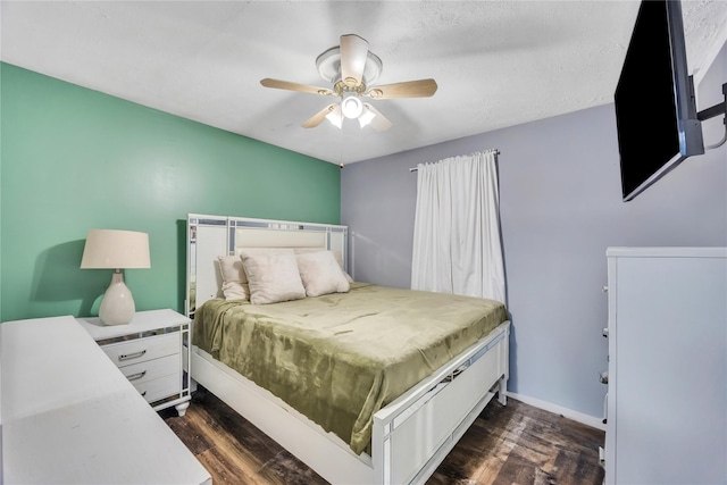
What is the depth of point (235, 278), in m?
2.600
